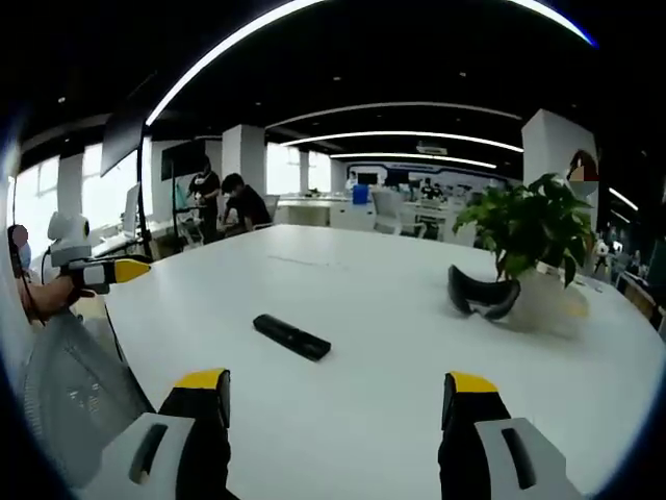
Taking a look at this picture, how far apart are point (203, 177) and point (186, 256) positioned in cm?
193.1

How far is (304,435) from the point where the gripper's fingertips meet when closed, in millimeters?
142

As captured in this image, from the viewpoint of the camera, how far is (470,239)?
218.1 centimetres

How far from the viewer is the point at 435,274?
1.989 feet

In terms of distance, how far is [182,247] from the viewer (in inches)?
75.47

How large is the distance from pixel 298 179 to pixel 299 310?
206.48 inches

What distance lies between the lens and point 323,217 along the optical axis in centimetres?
305.5

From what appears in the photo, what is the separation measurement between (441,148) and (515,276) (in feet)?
17.668

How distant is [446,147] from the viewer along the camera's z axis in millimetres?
4302

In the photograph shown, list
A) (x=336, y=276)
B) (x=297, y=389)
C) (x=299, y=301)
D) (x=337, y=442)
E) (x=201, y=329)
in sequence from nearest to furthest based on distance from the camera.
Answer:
(x=337, y=442), (x=297, y=389), (x=201, y=329), (x=299, y=301), (x=336, y=276)

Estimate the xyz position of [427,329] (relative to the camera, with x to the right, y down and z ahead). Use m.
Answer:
(0.168, 0.114, 0.361)

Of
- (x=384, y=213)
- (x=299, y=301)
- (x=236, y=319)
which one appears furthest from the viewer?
(x=384, y=213)

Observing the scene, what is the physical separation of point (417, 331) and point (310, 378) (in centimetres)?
20.5

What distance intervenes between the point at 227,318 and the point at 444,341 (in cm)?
40.4

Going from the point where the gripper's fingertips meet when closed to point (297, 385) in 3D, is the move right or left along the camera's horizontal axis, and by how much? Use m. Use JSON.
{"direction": "left", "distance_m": 0.059}

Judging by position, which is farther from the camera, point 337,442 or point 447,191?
point 447,191

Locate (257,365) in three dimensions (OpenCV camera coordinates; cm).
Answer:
(-11.0, 14.2, 28.1)

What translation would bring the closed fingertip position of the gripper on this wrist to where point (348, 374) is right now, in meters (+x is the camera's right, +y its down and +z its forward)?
(0.008, 0.091, 0.146)

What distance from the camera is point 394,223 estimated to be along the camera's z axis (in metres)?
2.085

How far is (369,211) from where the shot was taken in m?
2.608

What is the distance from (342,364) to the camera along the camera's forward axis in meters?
0.293

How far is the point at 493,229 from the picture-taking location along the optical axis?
1.269ft

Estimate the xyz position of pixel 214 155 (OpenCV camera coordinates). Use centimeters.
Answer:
(-241.5, -224.9, 357.3)

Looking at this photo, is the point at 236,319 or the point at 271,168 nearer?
the point at 236,319

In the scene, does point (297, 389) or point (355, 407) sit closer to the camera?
point (355, 407)

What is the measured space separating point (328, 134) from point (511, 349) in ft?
17.001

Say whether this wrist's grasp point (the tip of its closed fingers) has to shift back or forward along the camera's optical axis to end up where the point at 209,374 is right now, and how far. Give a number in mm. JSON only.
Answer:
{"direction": "back", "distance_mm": 41}
